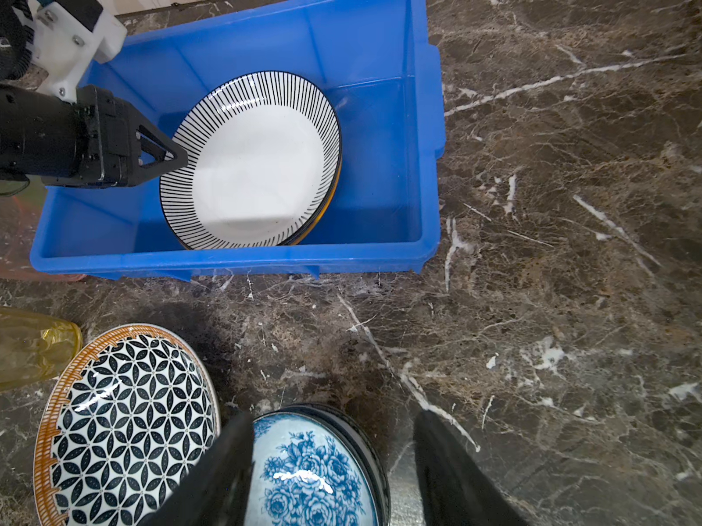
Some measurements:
Before grasping, the arm should get the geometric plate seen at <127, 410> into the image centre. Should the camera yaw right or left?
(A) left
(B) right
(A) left
Seen through the front of a slide of this image, which side holds the geometric plate seen at <127, 410>, right or left?
(A) right
(B) left
(B) left
